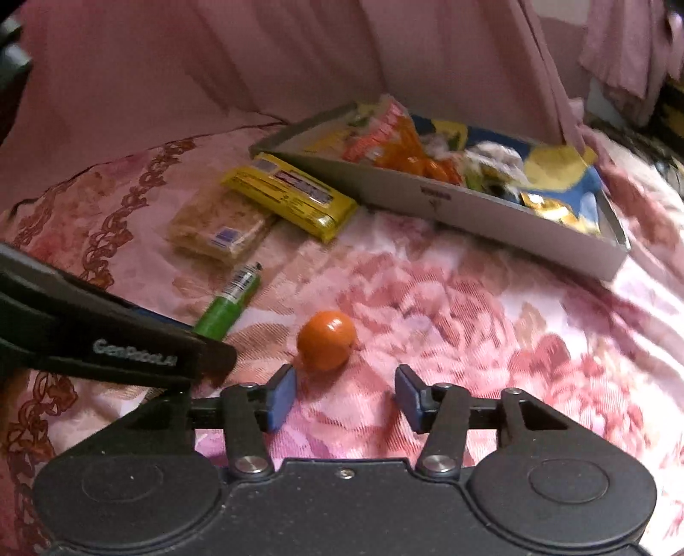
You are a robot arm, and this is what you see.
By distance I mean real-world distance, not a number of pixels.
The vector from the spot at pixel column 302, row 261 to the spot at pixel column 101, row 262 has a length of 17.4 cm.
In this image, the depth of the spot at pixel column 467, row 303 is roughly 20.3 cm.
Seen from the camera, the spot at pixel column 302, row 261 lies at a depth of 21.9 cm.
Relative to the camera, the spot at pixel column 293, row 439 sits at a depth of 14.2 cm.
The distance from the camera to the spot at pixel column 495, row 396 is 16.1 cm.
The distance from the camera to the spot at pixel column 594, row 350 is 17.9 cm.
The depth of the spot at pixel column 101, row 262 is 20.9 cm.
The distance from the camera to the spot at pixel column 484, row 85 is 39.4 cm.
